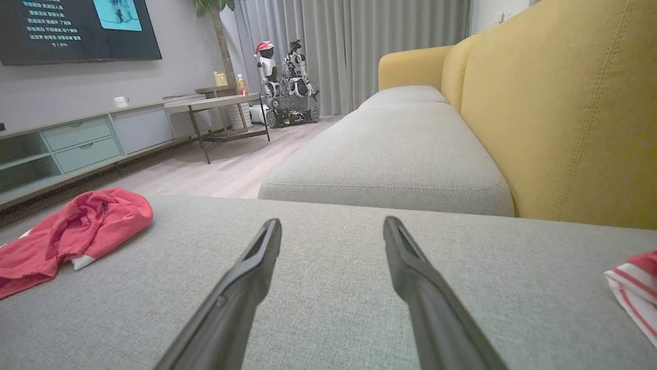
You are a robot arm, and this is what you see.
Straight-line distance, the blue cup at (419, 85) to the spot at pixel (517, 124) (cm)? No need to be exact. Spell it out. no blue cup in this image
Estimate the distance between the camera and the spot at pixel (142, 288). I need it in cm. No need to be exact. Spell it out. twenty-four centimetres
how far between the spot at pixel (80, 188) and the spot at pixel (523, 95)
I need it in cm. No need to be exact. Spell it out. two hundred sixty-five centimetres
